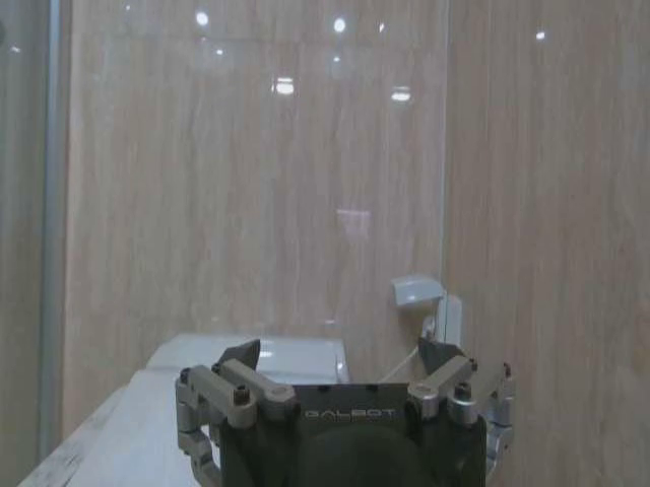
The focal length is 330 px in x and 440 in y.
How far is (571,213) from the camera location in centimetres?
41.6

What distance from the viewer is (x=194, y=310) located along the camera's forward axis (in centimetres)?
88.4

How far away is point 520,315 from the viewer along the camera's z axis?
1.718ft

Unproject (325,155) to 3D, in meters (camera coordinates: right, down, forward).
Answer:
(-0.006, -0.188, 0.904)

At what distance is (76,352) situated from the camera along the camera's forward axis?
2.855 ft

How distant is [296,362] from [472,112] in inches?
22.16

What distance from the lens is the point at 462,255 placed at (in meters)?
0.767

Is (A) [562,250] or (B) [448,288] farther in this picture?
(B) [448,288]

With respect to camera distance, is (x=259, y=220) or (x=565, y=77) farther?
(x=259, y=220)

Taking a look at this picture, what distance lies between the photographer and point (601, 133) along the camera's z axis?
372mm

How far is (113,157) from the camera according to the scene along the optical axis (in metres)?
0.909

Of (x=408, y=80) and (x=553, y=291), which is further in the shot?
(x=408, y=80)

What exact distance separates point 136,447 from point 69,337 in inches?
21.12

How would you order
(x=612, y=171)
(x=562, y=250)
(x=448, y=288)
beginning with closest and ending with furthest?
(x=612, y=171), (x=562, y=250), (x=448, y=288)

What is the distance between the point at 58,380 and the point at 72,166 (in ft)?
1.435

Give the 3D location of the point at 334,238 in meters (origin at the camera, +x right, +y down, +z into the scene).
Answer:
(0.019, -0.017, 0.893)

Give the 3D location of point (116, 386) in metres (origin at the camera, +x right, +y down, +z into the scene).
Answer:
(-0.566, 0.280, 0.872)

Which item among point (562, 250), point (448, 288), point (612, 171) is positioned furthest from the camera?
point (448, 288)

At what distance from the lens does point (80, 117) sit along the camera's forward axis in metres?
0.913

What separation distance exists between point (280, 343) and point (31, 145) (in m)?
0.758

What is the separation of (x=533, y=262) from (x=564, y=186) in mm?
100

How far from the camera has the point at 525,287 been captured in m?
0.513

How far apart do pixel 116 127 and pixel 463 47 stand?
93.7 cm
